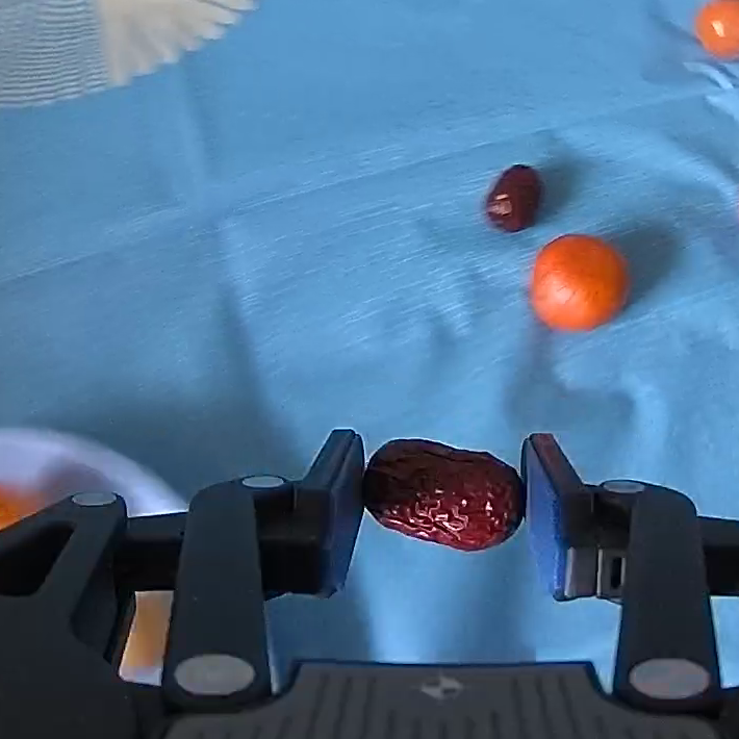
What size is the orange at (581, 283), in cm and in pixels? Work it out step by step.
Real span ≈ 3.5 cm
Endpoints: (531, 283), (629, 283)
Apparent span = 629 − 531 = 98 px
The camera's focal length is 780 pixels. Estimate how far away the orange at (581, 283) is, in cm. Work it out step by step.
Distance = focal length × real span / apparent span = 780 × 3.5 / 98 = 27.9 cm
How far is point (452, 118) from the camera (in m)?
0.350
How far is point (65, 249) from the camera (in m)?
0.301
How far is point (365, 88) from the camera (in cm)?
35.9
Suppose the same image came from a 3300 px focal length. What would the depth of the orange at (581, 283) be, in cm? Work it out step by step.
Distance = focal length × real span / apparent span = 3300 × 3.5 / 98 = 117.9 cm
